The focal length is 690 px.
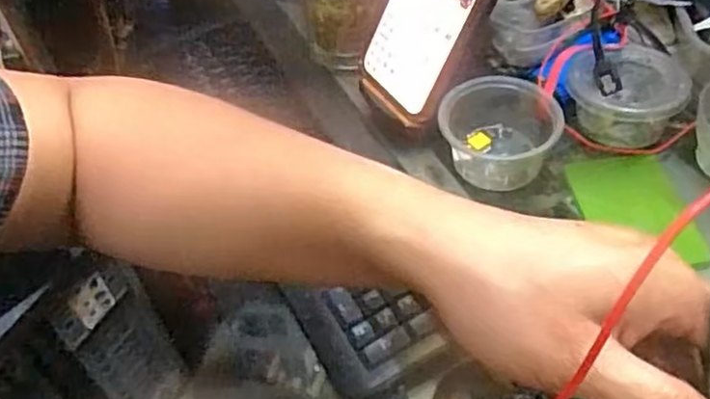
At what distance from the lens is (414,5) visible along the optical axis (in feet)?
1.519

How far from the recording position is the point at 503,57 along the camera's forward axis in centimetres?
51.2

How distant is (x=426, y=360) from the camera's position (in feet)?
1.615

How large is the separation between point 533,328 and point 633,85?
0.274 meters

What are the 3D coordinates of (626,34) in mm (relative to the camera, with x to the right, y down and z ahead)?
(199, -121, 485)

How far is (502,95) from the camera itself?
49.4cm

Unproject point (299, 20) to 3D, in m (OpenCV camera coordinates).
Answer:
(-0.048, -0.160, 0.619)

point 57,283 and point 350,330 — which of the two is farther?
point 57,283

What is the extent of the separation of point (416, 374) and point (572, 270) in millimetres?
255

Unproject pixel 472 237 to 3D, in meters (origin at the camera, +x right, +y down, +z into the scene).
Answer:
(0.047, 0.015, 0.274)

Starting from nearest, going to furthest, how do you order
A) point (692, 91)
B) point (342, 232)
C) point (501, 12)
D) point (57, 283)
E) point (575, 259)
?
point (575, 259) < point (342, 232) < point (692, 91) < point (501, 12) < point (57, 283)

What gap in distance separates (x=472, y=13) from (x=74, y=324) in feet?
2.532

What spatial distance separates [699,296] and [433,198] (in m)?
0.112

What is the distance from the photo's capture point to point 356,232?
295 millimetres

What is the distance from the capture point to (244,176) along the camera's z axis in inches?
12.80

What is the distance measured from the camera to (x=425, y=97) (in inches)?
18.23

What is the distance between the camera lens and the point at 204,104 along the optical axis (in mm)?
374

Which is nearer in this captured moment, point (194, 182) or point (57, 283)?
point (194, 182)

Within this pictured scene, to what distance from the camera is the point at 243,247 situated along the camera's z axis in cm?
34.9

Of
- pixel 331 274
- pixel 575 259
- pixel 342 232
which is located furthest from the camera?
pixel 331 274

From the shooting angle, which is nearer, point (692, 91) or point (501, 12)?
point (692, 91)

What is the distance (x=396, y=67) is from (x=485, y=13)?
7.5 cm

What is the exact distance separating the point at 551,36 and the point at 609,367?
0.296 m
